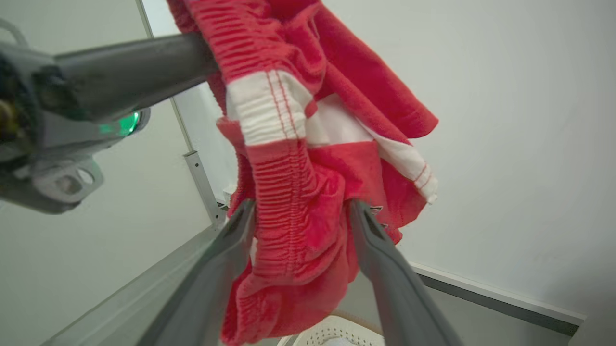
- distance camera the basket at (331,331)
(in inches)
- Close to 18in.
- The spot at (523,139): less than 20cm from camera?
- no
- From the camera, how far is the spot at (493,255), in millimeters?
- Estimated at 512mm.
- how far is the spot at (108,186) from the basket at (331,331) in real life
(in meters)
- approx 0.65m
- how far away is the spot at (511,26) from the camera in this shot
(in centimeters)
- Close to 33cm.
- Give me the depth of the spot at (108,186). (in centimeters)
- It's 60cm away.
